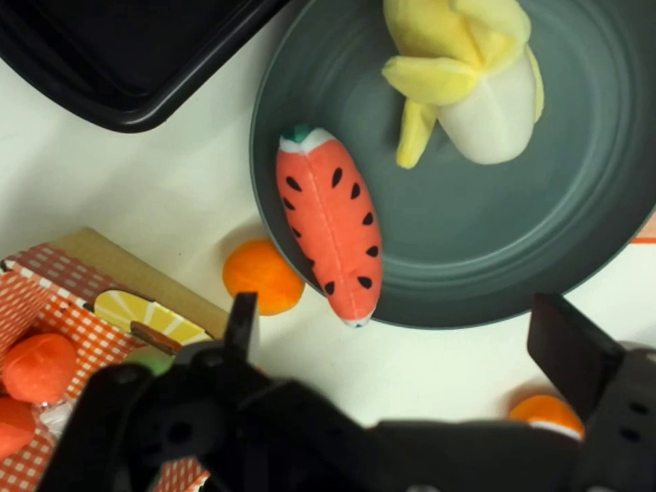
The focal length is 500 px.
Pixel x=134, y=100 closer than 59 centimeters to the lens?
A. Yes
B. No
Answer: A.
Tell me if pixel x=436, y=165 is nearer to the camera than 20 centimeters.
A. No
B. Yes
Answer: A.
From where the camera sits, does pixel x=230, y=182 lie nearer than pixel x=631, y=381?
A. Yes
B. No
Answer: B.
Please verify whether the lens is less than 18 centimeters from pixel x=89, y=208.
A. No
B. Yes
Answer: A.
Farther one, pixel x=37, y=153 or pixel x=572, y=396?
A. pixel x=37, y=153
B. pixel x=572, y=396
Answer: A.
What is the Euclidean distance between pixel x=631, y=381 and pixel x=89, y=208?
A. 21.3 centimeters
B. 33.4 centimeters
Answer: B.
